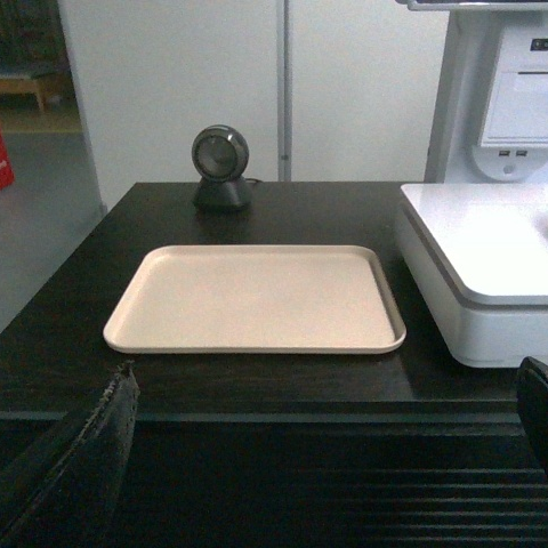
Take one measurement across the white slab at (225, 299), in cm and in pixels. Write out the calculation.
Physical size ≈ 29.9 cm
Endpoints: (121, 299), (393, 299)
Size in the image = 393 - 121 = 272 px
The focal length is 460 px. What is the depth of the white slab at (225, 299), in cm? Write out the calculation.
Distance from the camera = focal length · physical size / size in the image = 460 · 29.9 / 272 = 50.6 cm
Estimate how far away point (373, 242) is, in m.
0.649
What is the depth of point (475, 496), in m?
0.436
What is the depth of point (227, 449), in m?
0.413
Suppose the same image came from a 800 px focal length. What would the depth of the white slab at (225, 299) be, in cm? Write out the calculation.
Distance from the camera = focal length · physical size / size in the image = 800 · 29.9 / 272 = 87.9 cm
